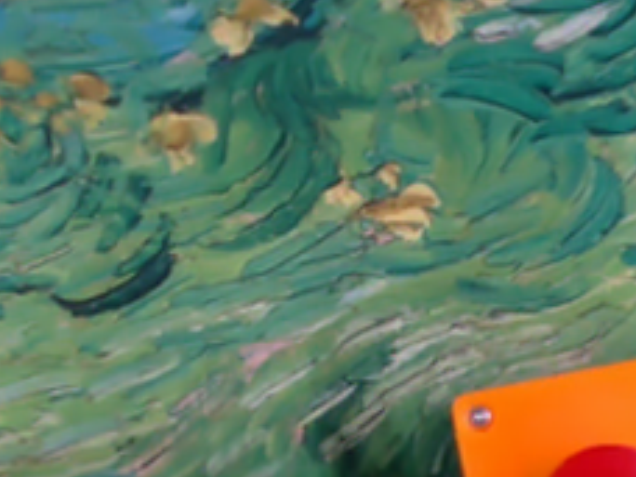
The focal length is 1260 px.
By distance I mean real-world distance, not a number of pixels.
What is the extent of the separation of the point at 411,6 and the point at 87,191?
12.4cm

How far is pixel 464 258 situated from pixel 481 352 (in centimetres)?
3.2

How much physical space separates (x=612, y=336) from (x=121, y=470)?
168 mm

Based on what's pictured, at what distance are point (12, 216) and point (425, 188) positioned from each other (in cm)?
13.8

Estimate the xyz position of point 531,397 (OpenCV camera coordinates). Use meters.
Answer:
(0.059, 0.045, 0.348)

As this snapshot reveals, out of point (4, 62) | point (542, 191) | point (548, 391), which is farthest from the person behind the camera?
point (4, 62)

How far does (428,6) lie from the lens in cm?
42.6

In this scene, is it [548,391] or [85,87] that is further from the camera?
[85,87]

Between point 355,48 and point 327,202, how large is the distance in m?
0.053

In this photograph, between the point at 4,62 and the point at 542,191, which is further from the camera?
the point at 4,62

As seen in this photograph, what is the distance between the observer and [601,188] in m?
0.411

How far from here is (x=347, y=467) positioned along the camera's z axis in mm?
414

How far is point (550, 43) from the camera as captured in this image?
0.419 meters

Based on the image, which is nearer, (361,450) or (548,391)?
(548,391)

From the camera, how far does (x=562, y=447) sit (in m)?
0.343

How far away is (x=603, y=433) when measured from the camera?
13.46 inches

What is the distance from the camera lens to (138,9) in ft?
1.442

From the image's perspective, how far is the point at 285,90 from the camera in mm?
430

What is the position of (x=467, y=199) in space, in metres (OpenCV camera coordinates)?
(0.049, -0.013, 0.418)

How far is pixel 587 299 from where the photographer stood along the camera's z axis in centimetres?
40.8

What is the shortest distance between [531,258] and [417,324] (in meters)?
0.044

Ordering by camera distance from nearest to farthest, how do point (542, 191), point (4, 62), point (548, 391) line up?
point (548, 391), point (542, 191), point (4, 62)

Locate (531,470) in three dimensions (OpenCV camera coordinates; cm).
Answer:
(5.9, 6.4, 34.3)
